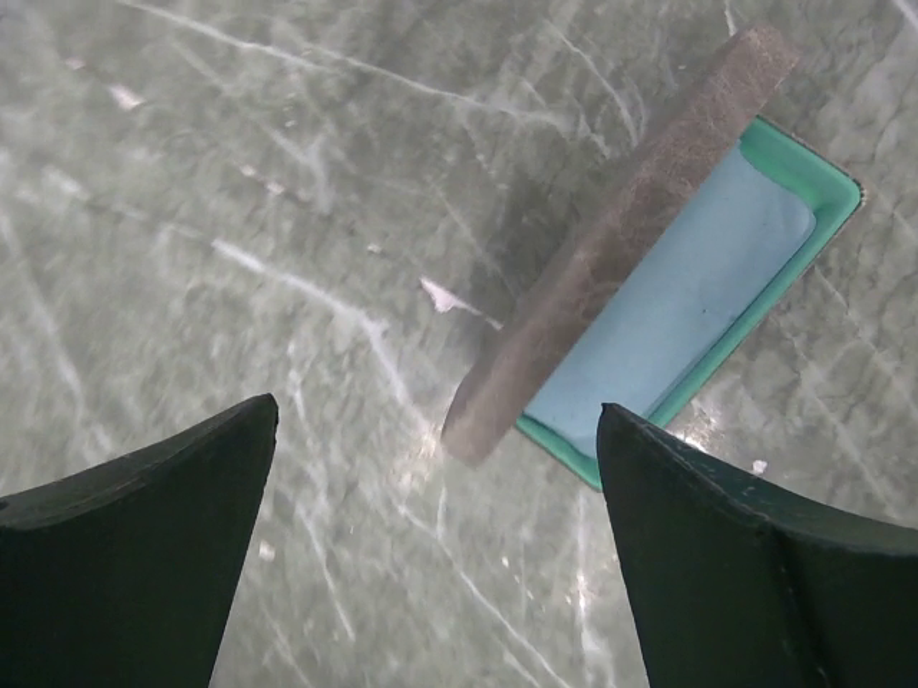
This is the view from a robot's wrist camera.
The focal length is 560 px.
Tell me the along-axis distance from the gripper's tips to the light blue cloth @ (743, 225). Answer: 104 millimetres
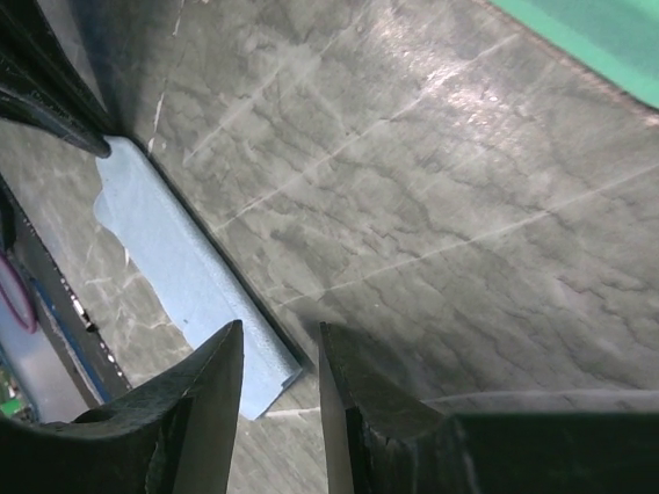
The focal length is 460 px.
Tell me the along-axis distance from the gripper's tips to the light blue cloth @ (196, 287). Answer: 41 millimetres
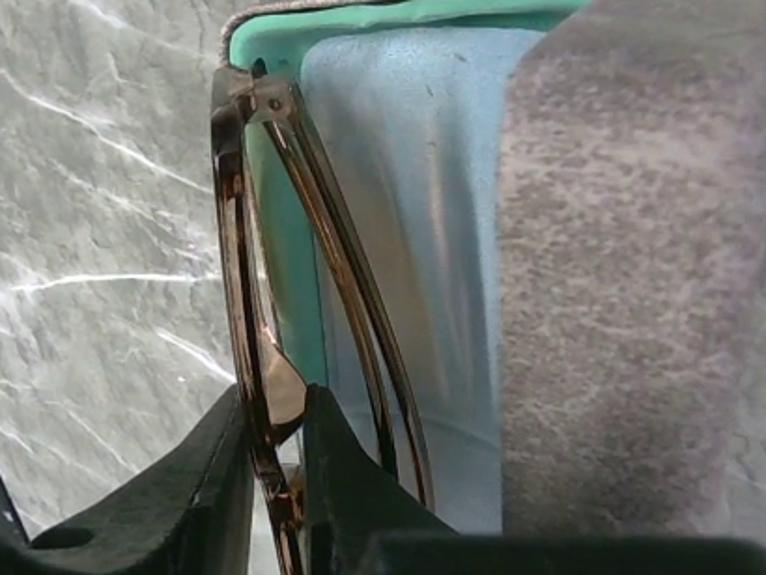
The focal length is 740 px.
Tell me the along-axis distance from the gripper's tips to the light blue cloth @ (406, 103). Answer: 36 millimetres
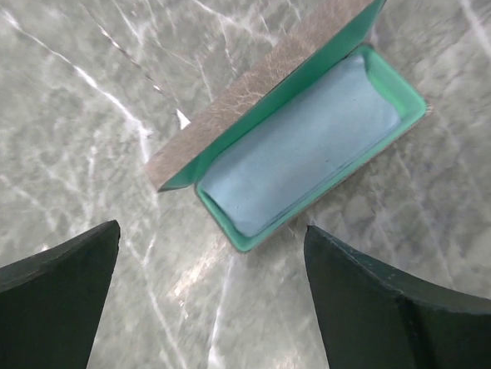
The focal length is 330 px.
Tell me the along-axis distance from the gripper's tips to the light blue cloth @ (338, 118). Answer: 104 millimetres
